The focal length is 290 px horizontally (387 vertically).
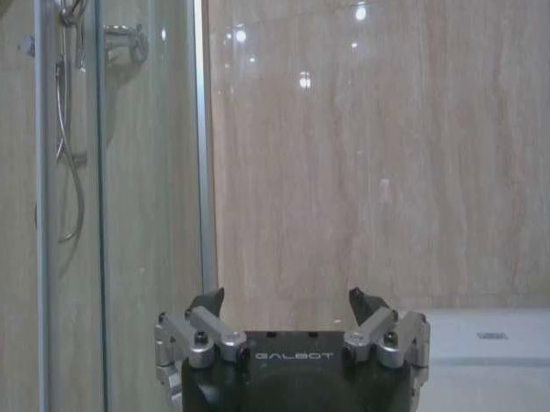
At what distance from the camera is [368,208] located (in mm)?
747

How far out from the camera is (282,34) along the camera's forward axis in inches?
32.84

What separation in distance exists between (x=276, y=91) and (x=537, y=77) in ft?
2.154

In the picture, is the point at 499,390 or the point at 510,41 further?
the point at 510,41

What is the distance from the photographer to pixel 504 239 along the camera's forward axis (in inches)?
26.64

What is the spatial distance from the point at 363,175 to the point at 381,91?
0.586 feet

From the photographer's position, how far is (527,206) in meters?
0.672

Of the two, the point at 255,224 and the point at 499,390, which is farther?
the point at 255,224

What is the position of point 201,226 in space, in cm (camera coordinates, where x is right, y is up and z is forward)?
(-20.0, -4.4, 76.6)

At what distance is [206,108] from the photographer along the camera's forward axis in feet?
2.644

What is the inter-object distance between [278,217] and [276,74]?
12.40 inches

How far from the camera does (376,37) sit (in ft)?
2.556

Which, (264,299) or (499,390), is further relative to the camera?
(264,299)

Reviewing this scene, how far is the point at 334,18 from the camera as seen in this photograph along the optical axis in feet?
2.647

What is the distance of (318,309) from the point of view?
0.752m

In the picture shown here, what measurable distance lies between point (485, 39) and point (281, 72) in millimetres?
532

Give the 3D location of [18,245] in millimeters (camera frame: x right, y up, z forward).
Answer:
(-774, -89, 845)

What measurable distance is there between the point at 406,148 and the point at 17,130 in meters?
1.149

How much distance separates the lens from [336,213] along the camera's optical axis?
763mm

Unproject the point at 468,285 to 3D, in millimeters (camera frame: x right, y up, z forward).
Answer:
(477, -147, 685)

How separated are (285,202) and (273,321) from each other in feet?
0.820
